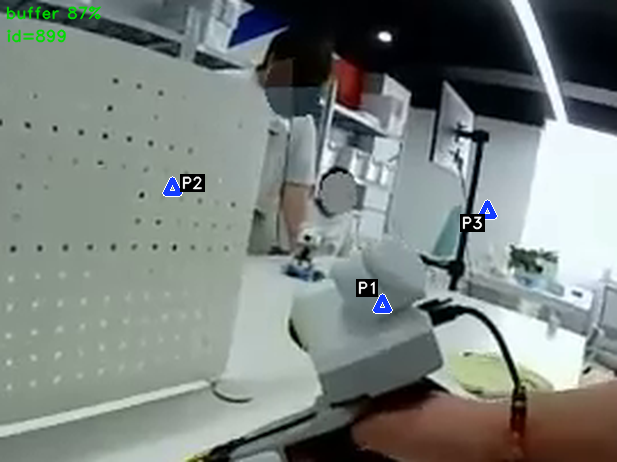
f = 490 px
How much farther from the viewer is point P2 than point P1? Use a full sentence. The front-to-back separation from point P1 back to point P2 is 25.0 cm.
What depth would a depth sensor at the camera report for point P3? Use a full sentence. The distance from the camera to point P3 is 560.6 cm.
